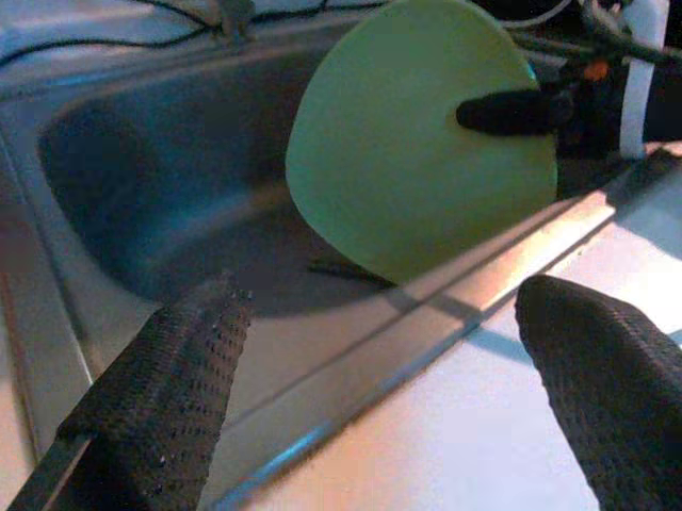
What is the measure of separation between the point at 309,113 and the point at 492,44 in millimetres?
154

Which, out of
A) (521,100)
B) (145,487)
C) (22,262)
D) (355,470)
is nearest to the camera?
(145,487)

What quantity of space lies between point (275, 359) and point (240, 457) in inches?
1.46

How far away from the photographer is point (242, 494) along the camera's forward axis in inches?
4.95

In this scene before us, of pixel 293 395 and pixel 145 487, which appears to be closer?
pixel 145 487

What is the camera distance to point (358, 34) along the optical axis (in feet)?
0.976

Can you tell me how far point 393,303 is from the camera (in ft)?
0.609

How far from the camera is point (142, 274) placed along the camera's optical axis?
1.328 feet

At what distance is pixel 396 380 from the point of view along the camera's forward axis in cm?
15.4

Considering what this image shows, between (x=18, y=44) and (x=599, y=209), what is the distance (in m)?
0.494

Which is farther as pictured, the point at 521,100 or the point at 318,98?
the point at 318,98

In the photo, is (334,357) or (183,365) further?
(334,357)

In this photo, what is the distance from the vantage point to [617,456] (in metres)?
0.067

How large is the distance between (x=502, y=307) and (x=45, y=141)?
0.325 metres

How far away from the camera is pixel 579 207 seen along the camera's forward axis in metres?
0.234

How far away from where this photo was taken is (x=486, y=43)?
27.1cm

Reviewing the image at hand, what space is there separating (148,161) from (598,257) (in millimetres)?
380

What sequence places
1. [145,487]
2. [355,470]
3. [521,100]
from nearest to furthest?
[145,487] < [355,470] < [521,100]

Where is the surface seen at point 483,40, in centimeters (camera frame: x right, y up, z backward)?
(9.0, 14.1, -27.1)

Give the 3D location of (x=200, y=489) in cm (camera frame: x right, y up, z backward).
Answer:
(-2.5, -4.0, -7.5)

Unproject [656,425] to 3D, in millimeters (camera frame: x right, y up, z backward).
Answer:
(44, -23, -59)

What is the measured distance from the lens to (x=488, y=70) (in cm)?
28.0

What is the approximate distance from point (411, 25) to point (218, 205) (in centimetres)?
29.0
